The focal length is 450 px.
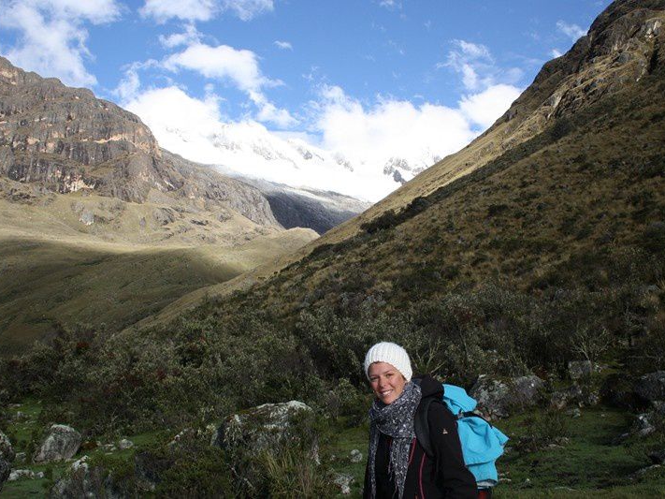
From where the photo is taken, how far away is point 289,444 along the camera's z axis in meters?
7.61

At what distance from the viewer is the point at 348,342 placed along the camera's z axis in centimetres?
1554

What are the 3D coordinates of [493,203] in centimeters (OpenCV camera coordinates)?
(1255, -357, 3445)

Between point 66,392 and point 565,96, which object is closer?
point 66,392

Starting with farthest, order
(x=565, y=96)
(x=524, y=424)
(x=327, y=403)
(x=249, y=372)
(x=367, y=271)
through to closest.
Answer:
(x=565, y=96)
(x=367, y=271)
(x=249, y=372)
(x=327, y=403)
(x=524, y=424)

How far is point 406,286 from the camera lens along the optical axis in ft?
86.3

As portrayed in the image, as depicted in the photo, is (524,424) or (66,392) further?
(66,392)

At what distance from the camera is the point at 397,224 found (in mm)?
48570

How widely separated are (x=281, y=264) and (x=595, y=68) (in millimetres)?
52787

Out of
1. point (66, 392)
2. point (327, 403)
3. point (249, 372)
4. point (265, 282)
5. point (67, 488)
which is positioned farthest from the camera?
point (265, 282)

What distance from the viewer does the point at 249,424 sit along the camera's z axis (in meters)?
8.09

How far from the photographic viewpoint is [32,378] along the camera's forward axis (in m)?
20.7

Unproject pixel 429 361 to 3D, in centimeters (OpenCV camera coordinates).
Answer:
(274, 315, 1246)

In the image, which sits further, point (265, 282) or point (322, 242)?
point (322, 242)

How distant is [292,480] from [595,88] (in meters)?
65.2

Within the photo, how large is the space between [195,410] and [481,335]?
9139mm

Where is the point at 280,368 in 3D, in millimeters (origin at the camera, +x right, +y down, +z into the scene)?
(-1750, 4000, 15121)

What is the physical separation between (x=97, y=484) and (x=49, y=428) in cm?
591

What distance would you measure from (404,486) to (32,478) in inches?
387

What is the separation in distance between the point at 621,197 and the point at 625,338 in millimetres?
16616

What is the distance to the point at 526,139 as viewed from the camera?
203ft

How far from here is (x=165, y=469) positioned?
24.9 feet

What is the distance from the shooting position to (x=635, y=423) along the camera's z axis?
308 inches
